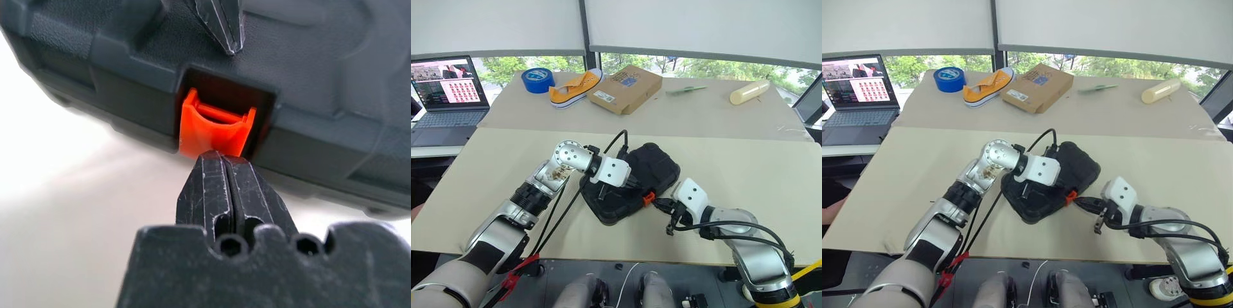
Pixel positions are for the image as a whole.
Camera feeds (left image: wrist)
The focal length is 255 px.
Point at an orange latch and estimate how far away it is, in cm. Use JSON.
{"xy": [215, 128], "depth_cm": 8.8}
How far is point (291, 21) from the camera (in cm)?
11.3
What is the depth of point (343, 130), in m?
0.088
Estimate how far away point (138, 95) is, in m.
0.101
